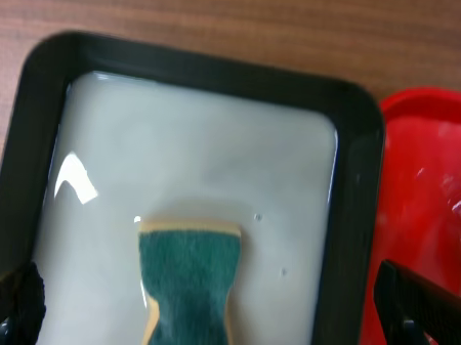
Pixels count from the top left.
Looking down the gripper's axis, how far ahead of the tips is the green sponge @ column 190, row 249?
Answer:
about 6.4 centimeters
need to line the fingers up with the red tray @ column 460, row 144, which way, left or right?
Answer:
right
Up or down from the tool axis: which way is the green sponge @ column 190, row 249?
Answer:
down
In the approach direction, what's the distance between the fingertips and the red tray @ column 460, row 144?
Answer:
about 12.7 centimeters
